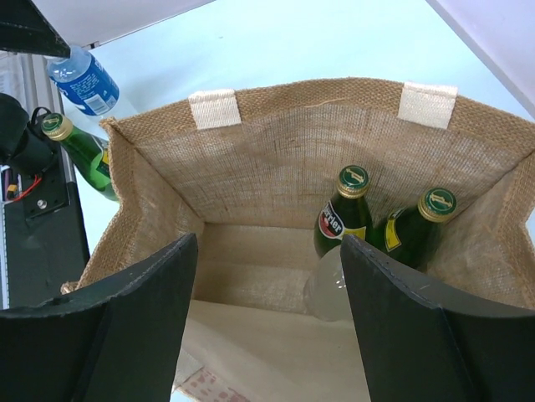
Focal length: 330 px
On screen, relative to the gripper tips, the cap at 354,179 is higher.
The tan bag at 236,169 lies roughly 8.3 inches from the fingertips.
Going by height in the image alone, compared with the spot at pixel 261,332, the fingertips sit higher.
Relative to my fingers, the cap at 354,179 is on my right.
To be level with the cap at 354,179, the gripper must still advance 4.5 inches.
